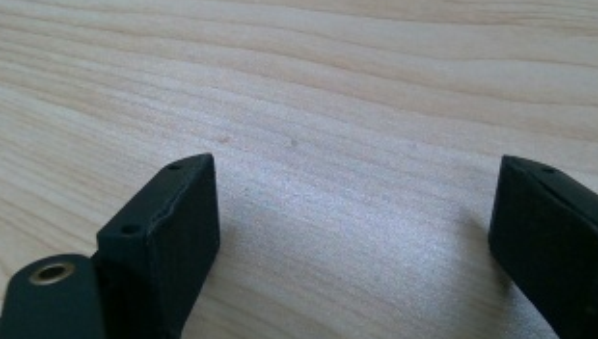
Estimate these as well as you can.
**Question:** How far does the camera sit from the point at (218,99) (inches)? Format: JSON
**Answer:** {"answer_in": 5.0}

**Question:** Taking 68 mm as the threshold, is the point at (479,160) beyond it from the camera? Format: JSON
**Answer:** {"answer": true}

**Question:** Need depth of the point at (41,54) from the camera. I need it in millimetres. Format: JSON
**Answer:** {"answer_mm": 138}

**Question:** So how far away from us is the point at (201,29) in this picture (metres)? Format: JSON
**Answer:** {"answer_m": 0.141}

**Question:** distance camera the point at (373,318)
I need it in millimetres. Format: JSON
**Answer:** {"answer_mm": 94}

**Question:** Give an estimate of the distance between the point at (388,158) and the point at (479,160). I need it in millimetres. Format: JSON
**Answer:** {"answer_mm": 25}

